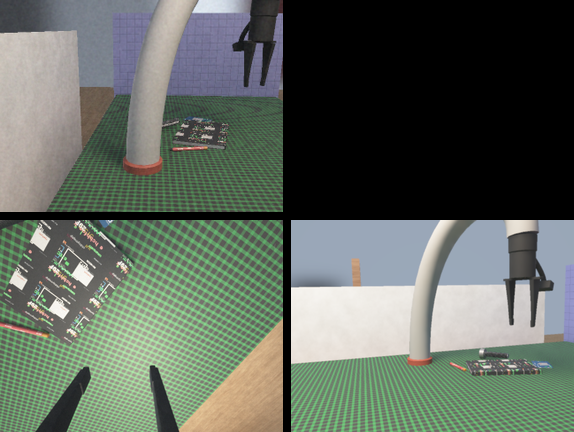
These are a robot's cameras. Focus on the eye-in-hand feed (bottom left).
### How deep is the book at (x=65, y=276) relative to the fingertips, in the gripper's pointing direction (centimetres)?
Still 14.4 cm.

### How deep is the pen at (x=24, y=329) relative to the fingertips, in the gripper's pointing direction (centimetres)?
Still 14.5 cm.

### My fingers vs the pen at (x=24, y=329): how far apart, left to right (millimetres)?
That's 210 mm left.

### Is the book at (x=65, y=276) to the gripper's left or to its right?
left

